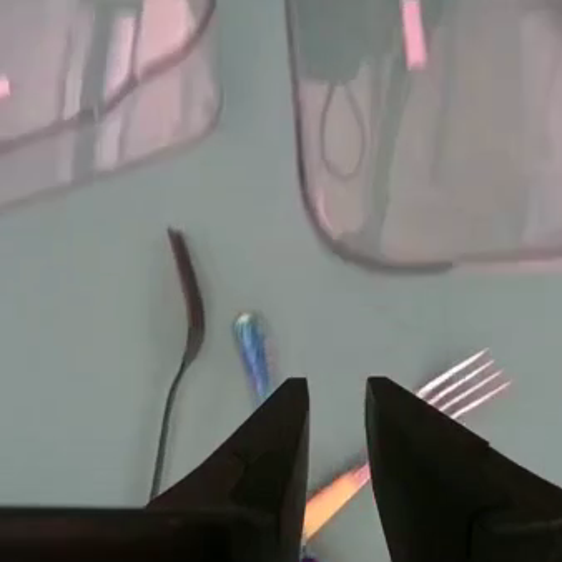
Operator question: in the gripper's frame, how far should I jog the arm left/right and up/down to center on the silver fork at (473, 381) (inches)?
Right by 3.4 inches, then down by 2.9 inches

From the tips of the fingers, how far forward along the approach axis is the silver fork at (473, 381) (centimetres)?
14.7 centimetres

